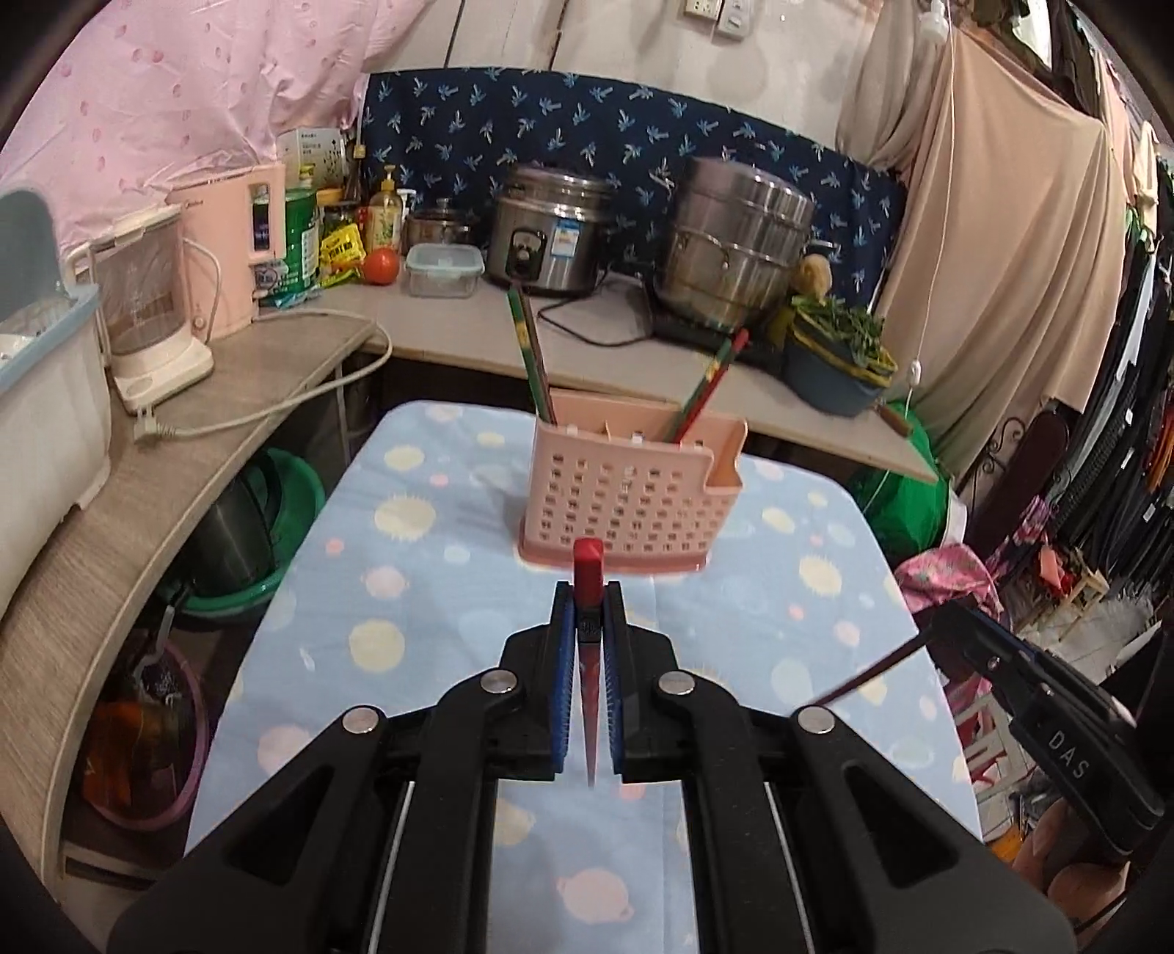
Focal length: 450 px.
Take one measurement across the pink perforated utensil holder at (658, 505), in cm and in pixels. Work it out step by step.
Actual size ≈ 15.8 cm
Edges: (623, 571), (644, 401)
Size in pixels = √((644 − 623)² + (571 − 401)²) = 171 px
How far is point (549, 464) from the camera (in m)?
0.342
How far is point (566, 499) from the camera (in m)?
0.364
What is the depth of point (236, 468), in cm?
33.2
